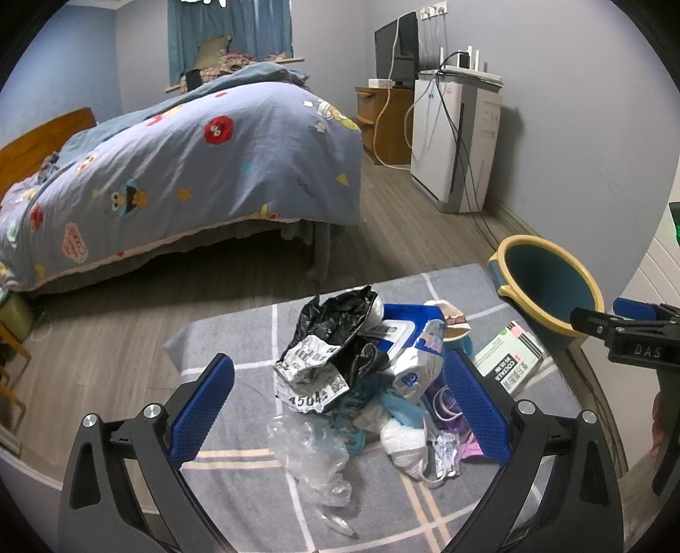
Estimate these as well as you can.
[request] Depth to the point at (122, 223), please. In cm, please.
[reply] About 55.0 cm.
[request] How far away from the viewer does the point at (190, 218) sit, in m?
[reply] 0.589 m from the camera.
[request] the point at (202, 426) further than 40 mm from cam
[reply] yes
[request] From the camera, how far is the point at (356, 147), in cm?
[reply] The point at (356, 147) sits about 57.1 cm away.
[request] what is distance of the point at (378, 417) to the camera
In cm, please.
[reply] Its depth is about 24.4 cm.
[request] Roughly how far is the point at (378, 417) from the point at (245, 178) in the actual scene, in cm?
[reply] Roughly 56.0 cm in a straight line.
